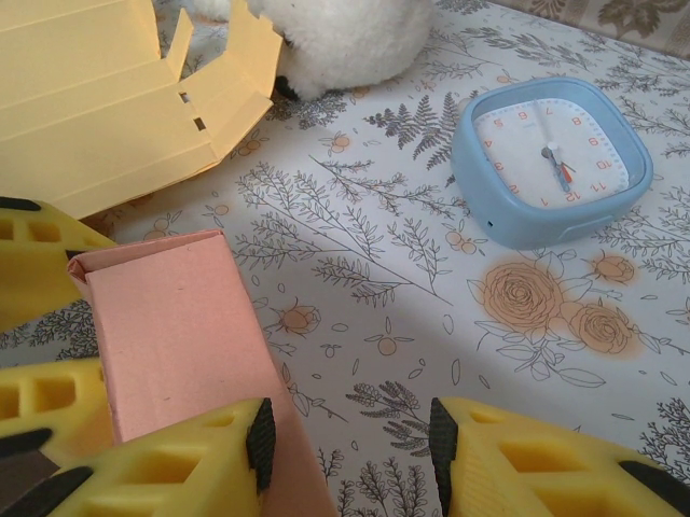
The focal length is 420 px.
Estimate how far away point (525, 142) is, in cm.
23.7
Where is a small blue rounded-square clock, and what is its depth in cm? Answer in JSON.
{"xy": [550, 162], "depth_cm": 23.0}
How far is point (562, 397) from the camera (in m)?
0.194
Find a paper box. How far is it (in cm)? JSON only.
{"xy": [185, 354], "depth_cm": 10.3}
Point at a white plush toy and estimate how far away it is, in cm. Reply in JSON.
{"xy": [346, 43], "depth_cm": 25.3}
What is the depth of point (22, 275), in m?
0.144
